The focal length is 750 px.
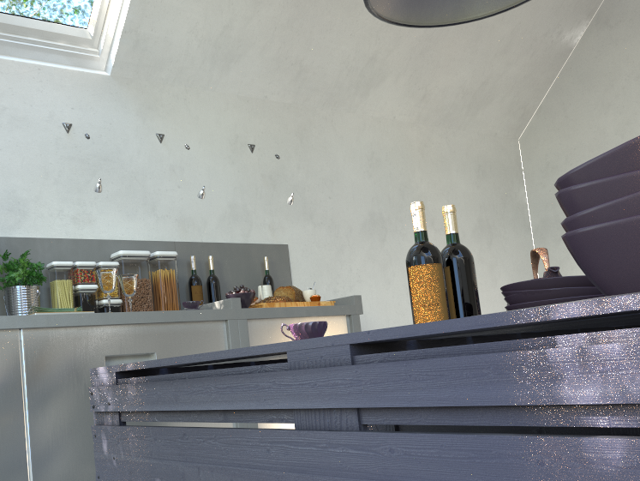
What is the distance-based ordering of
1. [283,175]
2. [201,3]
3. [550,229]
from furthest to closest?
1. [550,229]
2. [283,175]
3. [201,3]

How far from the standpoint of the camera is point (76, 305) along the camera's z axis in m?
3.42

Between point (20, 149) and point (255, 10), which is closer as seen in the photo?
point (20, 149)

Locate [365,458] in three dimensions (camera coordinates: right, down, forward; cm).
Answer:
(5, 26, 89)

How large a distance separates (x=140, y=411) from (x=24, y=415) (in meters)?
1.62

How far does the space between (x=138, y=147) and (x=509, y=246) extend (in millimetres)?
3067

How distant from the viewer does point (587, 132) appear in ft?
18.8

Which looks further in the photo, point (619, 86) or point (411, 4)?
point (619, 86)

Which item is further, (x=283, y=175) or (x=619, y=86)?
(x=619, y=86)

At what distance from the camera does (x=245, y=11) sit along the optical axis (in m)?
4.13

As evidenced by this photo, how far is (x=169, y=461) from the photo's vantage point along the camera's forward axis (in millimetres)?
1249

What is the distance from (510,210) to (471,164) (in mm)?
498

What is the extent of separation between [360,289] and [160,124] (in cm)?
161

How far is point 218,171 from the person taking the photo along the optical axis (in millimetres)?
4229

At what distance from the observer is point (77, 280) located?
3414mm

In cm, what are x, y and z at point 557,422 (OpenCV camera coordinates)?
(22, 17, 72)

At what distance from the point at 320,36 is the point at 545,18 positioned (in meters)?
1.83

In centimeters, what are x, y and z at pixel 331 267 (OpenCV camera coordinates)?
(7, 17, 464)

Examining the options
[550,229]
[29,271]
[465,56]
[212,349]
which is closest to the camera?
[29,271]

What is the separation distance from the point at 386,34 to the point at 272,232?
1440 millimetres

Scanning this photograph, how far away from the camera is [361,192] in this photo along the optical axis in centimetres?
493

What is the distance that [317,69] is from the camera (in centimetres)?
464

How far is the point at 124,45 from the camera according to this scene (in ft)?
12.6
